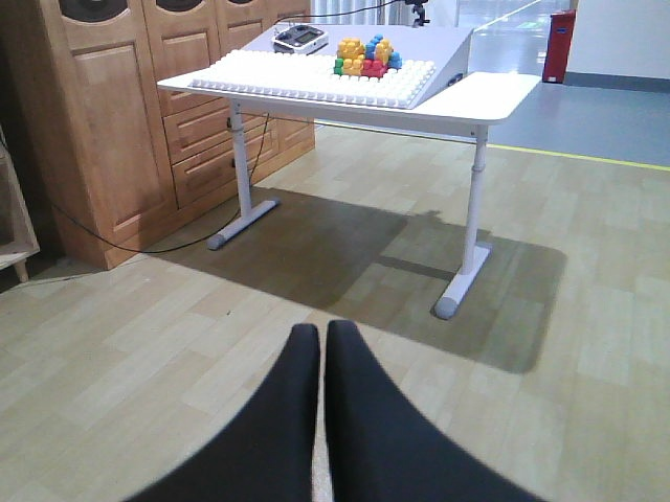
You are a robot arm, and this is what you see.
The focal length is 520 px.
In camera coordinates, the surface at (321,222) has a depth of 223.9 centimeters.
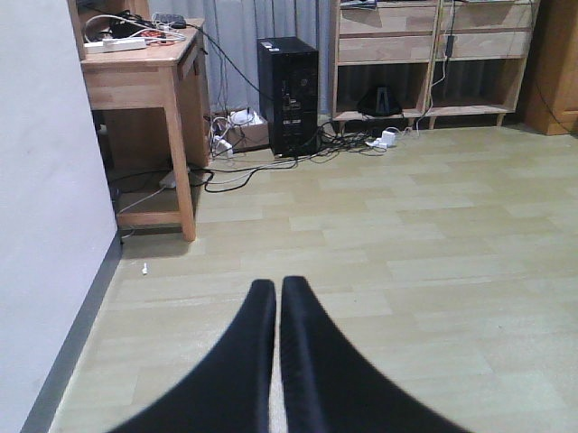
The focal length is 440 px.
In camera coordinates, the surface at (93,406) has a depth of 107.1 centimeters.
